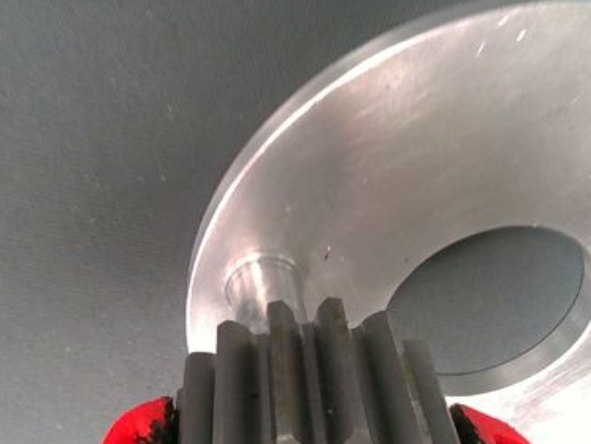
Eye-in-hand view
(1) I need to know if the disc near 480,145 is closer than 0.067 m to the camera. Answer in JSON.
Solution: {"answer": false}
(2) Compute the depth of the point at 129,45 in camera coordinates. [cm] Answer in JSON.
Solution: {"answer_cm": 10.6}
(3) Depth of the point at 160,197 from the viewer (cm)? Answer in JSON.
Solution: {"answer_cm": 12.1}
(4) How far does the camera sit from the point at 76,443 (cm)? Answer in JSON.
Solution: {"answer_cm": 15.4}
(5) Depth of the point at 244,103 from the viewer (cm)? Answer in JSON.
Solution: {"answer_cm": 11.4}
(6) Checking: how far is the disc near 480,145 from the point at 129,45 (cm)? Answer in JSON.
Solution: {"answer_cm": 6.6}
